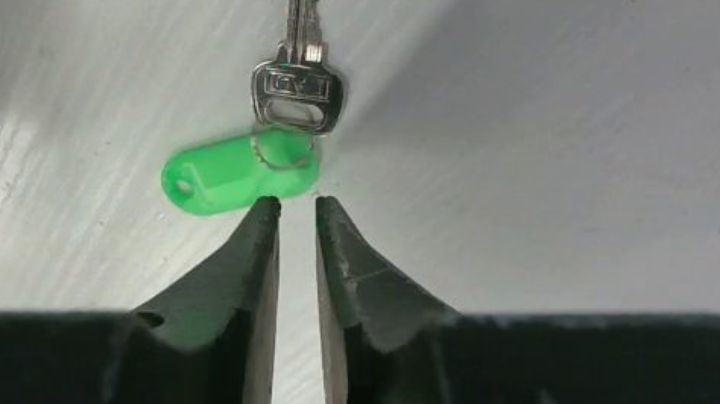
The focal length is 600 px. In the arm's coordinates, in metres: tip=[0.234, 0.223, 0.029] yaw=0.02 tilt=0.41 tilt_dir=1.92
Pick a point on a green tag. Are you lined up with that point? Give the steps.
Green tag: pixel (219, 176)
Where the gripper would land: (307, 169)
Error right in the image ~ -0.025 m
Error up in the image ~ -0.002 m
Image right, in the arm's axes = (cos(yaw), sin(yaw)) = (cos(0.02), sin(0.02)) = (1.000, 0.020)
Image up, in the arm's axes = (-sin(yaw), cos(yaw)) = (-0.020, 1.000)
Move = error right * image right + error up * image up = -0.025 * (1.000, 0.020) + (-0.002) * (-0.020, 1.000) = (-0.025, -0.003) m
Goal = tip + move = (0.234, 0.223) + (-0.025, -0.003) = (0.209, 0.220) m
Length of the move = sqrt((-0.025)**2 + (-0.003)**2) = 0.025 m
Lined up (within 0.02 m)? 0.025 >= 0.02, so no
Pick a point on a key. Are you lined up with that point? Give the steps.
Key: pixel (296, 81)
Where the gripper would land: (307, 169)
Error right in the image ~ -0.004 m
Error up in the image ~ 0.024 m
Image right, in the arm's axes = (cos(yaw), sin(yaw)) = (cos(0.02), sin(0.02)) = (1.000, 0.020)
Image up, in the arm's axes = (-sin(yaw), cos(yaw)) = (-0.020, 1.000)
Move = error right * image right + error up * image up = -0.004 * (1.000, 0.020) + 0.024 * (-0.020, 1.000) = (-0.004, 0.024) m
Goal = tip + move = (0.234, 0.223) + (-0.004, 0.024) = (0.230, 0.247) m
Length of the move = sqrt((-0.004)**2 + 0.024**2) = 0.024 m
Lined up (within 0.02 m)? 0.024 >= 0.02, so no
